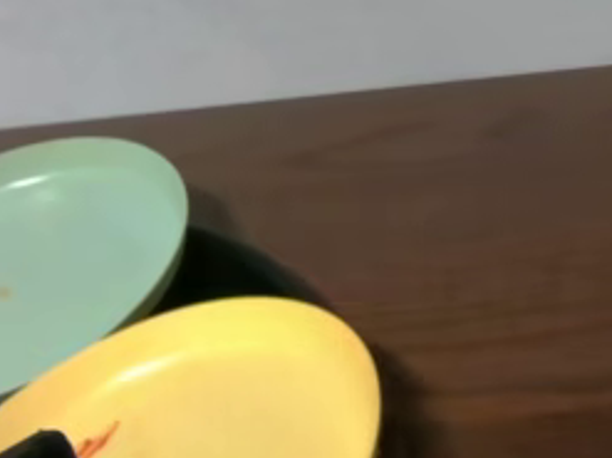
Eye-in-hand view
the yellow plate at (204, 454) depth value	32 cm.
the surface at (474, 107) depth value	56 cm.
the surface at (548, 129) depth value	51 cm.
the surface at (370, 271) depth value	42 cm.
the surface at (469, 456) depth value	31 cm.
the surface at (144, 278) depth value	42 cm.
